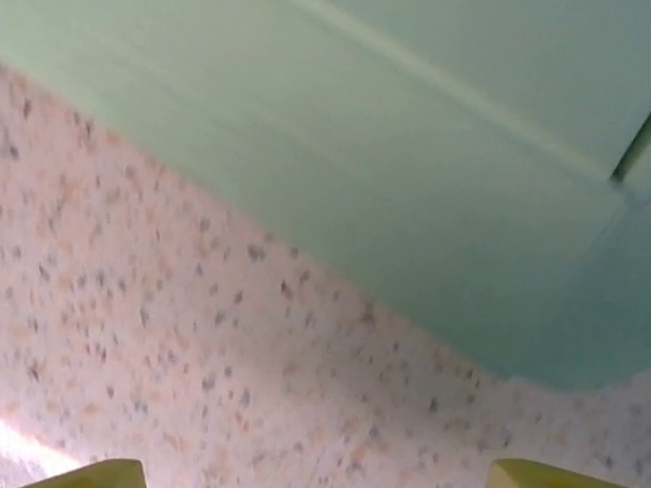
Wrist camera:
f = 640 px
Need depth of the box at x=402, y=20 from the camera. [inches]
I'd estimate 4.6 inches.
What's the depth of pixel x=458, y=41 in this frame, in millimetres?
116 millimetres or so.
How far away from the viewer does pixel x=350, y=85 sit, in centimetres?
Close to 11.9 centimetres.
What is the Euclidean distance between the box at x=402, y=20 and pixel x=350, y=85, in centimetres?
About 1.5 centimetres apart.
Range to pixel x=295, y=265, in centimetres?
The camera is 15.8 centimetres from pixel x=295, y=265.
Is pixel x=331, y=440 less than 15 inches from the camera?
Yes.
